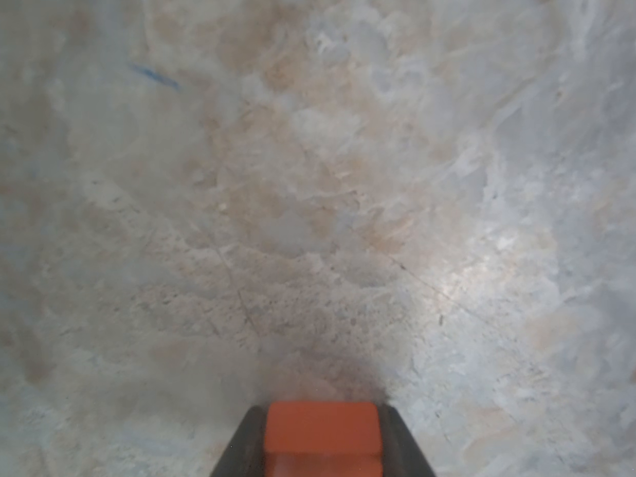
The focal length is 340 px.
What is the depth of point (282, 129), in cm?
7.2
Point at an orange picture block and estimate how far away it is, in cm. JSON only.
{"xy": [321, 438], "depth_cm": 8.1}
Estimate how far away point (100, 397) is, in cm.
9.0
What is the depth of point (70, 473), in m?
0.098
